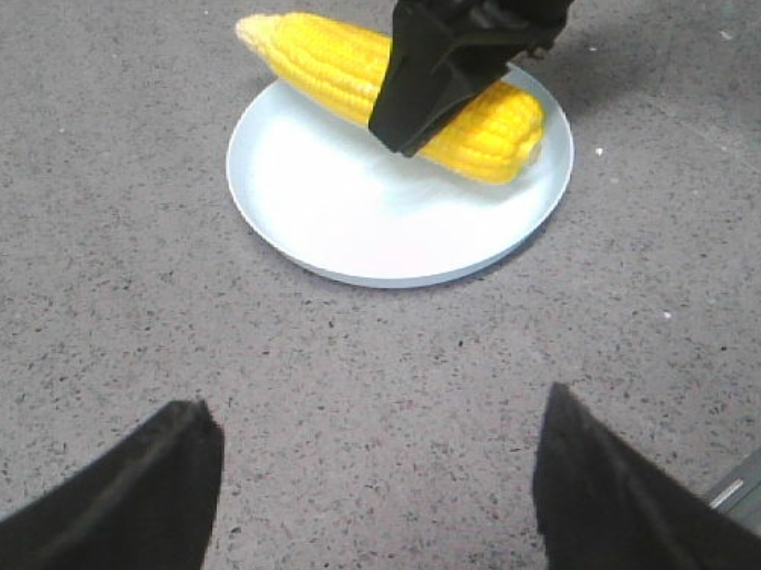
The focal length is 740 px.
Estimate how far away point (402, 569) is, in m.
0.283
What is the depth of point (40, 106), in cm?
47.2
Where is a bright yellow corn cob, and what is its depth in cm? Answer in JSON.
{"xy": [335, 61], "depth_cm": 39.3}
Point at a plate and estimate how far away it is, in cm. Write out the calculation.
Position in the image: (366, 214)
Edges: (230, 190), (571, 172)
Size in the image = √((571 − 230)² + (190 − 172)²) = 341 px
True size ≈ 17.5 cm
Depth = focal length × true size / size in the image = 740 × 17.5 / 341 = 38.0 cm
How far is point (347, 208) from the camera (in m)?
0.394
